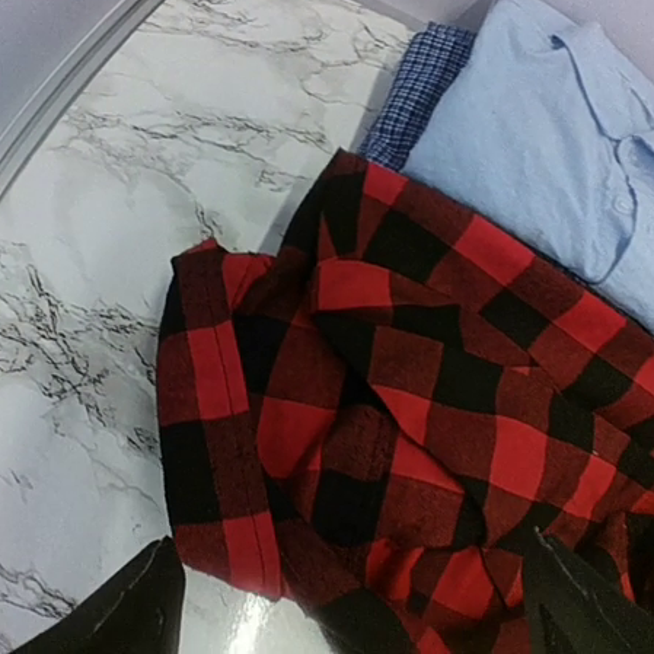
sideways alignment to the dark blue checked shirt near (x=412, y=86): 4 centimeters right
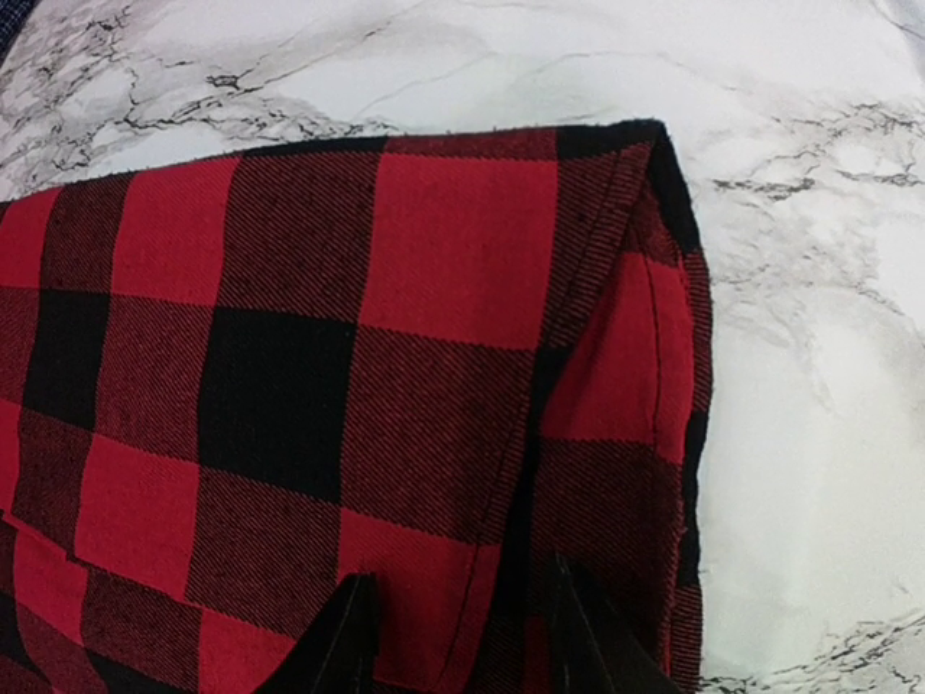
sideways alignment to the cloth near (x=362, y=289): 2 centimeters left
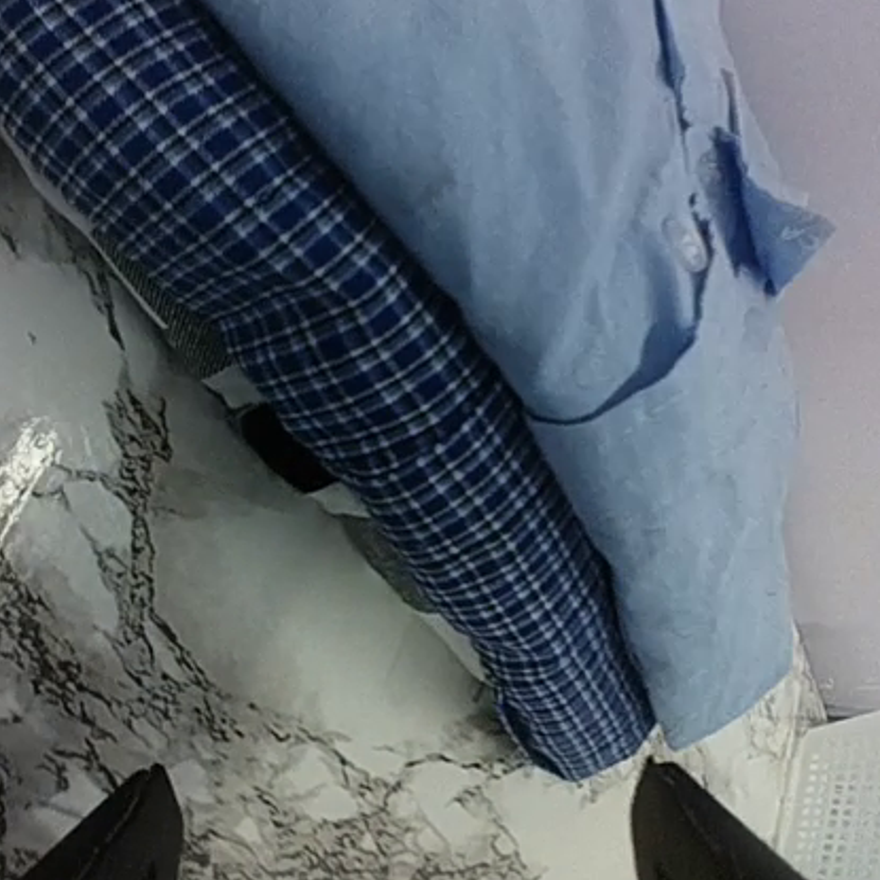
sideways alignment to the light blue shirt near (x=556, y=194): 2 centimeters right
